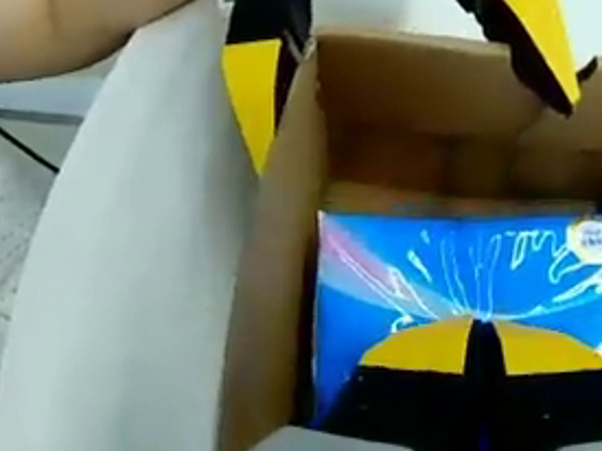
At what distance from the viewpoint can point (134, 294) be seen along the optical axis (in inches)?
7.94

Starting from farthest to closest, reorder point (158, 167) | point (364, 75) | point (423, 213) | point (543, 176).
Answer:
point (158, 167), point (423, 213), point (543, 176), point (364, 75)

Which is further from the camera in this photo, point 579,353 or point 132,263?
point 132,263

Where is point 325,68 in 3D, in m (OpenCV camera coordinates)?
(0.007, -0.049, 0.141)

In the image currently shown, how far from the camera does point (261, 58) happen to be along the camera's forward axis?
13.6 cm

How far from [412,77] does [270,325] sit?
0.085m

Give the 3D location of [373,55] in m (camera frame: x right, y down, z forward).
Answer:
(0.021, -0.051, 0.132)

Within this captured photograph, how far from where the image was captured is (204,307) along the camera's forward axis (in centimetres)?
19.6

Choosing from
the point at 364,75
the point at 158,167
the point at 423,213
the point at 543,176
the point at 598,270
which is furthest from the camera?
the point at 158,167

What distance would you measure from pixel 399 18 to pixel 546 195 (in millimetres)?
150

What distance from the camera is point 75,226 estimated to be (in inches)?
8.64

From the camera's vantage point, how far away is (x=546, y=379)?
0.082 meters

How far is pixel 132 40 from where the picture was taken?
275mm

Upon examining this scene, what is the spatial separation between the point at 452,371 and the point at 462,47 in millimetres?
91

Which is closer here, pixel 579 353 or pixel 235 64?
pixel 579 353

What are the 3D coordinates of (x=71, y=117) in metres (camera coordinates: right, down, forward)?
(-0.273, -0.099, 0.475)

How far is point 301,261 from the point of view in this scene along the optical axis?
147mm

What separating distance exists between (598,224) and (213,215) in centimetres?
16.1

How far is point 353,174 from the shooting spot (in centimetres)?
18.8

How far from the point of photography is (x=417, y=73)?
133mm

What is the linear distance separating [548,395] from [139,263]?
0.179 m

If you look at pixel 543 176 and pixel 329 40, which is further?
pixel 543 176

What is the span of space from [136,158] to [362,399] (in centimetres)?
18.8
